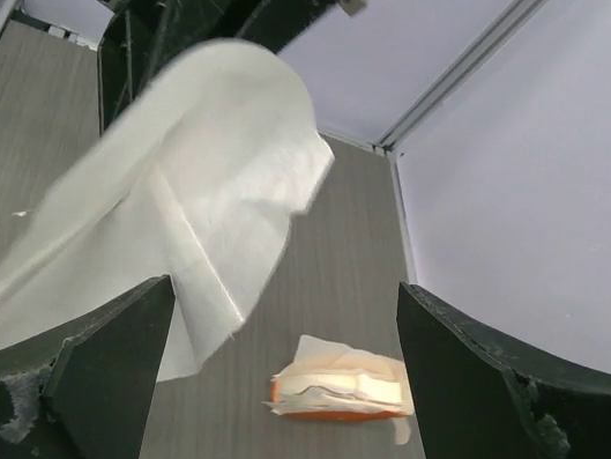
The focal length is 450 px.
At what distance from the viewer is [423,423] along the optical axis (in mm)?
122

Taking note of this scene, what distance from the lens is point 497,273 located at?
681mm

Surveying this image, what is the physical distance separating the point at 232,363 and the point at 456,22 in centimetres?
65.8

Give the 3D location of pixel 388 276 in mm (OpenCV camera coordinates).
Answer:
(143, 82, 785)

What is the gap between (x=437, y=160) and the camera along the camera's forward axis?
2.833 feet

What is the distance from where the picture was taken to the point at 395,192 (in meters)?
0.91

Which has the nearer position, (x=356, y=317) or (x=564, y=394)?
(x=564, y=394)

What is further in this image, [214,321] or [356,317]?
[356,317]

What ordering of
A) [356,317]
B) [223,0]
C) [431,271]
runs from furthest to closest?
[431,271], [356,317], [223,0]

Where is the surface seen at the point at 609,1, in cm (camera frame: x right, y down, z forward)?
(41.2, -30.9, 62.9)

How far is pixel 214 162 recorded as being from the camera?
0.13 metres

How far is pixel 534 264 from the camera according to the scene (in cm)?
63.1

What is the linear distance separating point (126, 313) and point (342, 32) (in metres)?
0.77

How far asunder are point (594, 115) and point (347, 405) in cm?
49.5

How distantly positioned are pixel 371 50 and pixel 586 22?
32.4cm

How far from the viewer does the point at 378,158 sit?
0.94m

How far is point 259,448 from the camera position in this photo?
1.756 ft

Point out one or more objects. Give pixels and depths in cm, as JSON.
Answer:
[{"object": "filter", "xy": [173, 216], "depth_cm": 13.3}]
